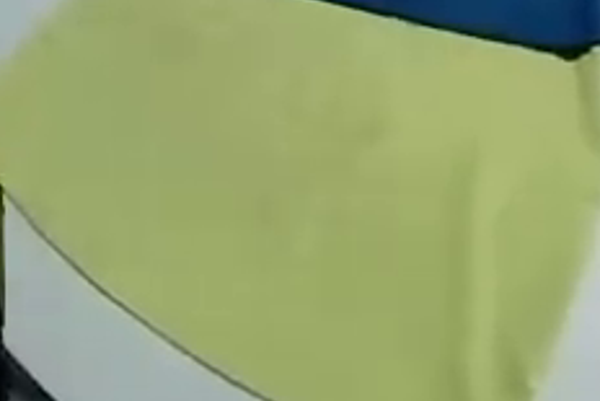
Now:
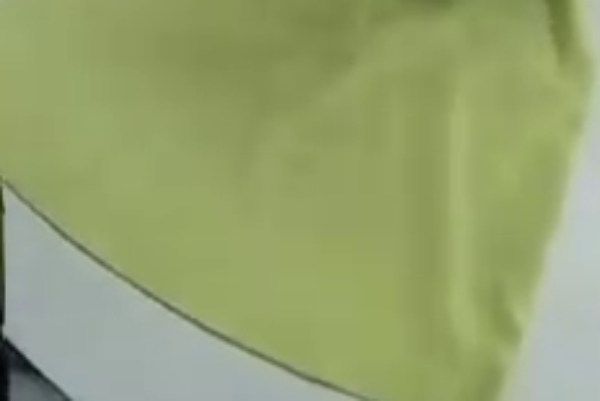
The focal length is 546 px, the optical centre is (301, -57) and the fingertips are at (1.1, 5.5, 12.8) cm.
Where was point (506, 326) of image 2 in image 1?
[519, 385]
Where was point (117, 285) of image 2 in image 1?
[138, 329]
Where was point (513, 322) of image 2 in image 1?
[526, 381]
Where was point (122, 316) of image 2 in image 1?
[146, 362]
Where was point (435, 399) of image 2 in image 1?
out of view
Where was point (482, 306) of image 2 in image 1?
[496, 365]
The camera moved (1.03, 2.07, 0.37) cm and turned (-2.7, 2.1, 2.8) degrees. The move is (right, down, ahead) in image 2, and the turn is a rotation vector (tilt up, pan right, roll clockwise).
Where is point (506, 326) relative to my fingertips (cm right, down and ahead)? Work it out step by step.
Match in image 1: (519, 385)
Lens distortion: too large to triangulate
Depth ≈ 16.4 cm
Right of the camera ≈ 8.0 cm
Down from the camera ≈ 15.0 cm
Offset = (right, down, depth) − fingertips = (8.0, 15.0, 16.4) − (1.1, 5.5, 12.8) = (6.9, 9.5, 3.6) cm
Would the fingertips close on that exact spot? no
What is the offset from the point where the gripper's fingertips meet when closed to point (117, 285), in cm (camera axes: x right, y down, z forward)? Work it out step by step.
Match in image 1: (138, 329)
Lens distortion: too large to triangulate
Depth ≈ 19.7 cm
Right of the camera ≈ -8.2 cm
Down from the camera ≈ 15.1 cm
Offset = (right, down, depth) − fingertips = (-8.2, 15.1, 19.7) − (1.1, 5.5, 12.8) = (-9.3, 9.6, 6.9) cm
Would the fingertips close on that exact spot? no
